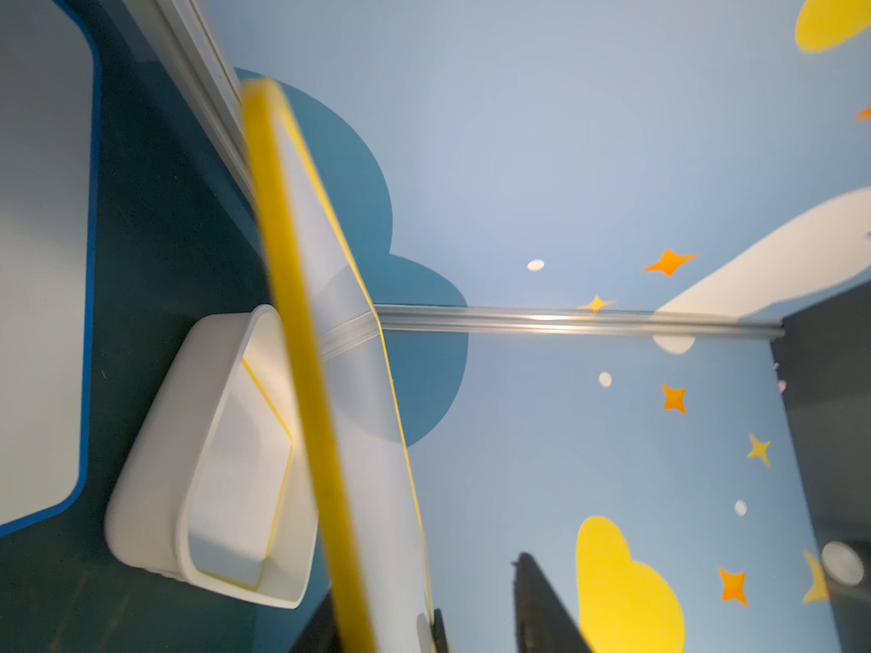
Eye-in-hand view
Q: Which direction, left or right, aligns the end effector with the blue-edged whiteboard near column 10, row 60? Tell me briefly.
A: From what I can see, left.
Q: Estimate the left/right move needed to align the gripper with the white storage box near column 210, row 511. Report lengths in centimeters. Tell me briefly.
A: 24.0 cm to the left, more or less.
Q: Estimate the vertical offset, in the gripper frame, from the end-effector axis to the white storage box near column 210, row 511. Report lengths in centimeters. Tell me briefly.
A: Go 22.3 cm down.
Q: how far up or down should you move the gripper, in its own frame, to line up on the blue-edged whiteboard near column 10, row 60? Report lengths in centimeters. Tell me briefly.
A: You'd move 12.9 cm up.
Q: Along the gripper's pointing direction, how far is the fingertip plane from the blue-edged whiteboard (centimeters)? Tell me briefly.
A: 17.6 cm in the pointing direction.
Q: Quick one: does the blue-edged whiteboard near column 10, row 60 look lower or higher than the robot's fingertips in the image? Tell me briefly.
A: In the image, the blue-edged whiteboard near column 10, row 60 appears higher than the robot's fingertips.
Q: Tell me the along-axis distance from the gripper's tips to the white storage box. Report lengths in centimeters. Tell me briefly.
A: Still 20.5 cm.
